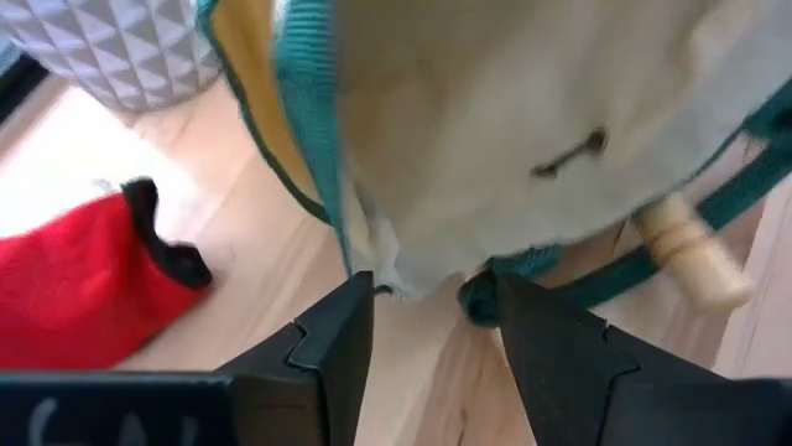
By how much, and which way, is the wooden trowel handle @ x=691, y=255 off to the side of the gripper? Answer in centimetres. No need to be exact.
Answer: Right by 8 centimetres
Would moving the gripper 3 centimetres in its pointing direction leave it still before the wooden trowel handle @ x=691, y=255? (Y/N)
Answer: N
